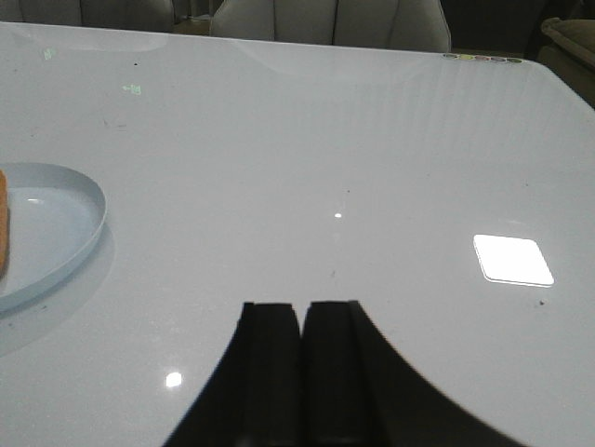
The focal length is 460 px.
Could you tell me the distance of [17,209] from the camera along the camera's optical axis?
1.285 ft

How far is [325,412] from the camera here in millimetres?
77

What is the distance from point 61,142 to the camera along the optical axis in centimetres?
49.0

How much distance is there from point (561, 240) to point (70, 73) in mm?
646

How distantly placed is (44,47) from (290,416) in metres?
0.840

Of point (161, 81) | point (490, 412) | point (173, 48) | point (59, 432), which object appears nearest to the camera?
point (59, 432)

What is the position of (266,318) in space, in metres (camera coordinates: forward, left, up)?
(0.100, 0.006, -0.023)

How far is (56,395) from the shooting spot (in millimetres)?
256

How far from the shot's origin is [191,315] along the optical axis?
306 mm

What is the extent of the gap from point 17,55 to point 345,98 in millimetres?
506

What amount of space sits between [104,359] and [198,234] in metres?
0.127

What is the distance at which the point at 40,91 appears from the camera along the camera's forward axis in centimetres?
59.5

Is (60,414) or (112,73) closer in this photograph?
(60,414)

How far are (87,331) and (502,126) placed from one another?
52.0 centimetres

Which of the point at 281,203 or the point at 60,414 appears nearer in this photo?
the point at 60,414

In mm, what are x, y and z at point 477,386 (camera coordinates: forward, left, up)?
(274, -108, -103)

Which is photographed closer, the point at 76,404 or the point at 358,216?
the point at 76,404

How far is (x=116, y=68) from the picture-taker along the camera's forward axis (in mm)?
680

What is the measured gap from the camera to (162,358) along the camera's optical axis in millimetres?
278

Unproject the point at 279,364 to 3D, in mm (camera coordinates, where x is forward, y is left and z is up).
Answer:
(85, 3, -28)

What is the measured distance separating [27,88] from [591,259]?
66.5cm

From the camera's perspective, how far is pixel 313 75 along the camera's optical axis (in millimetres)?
700

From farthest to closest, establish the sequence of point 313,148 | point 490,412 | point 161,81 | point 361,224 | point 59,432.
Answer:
point 161,81 > point 313,148 > point 361,224 > point 490,412 > point 59,432
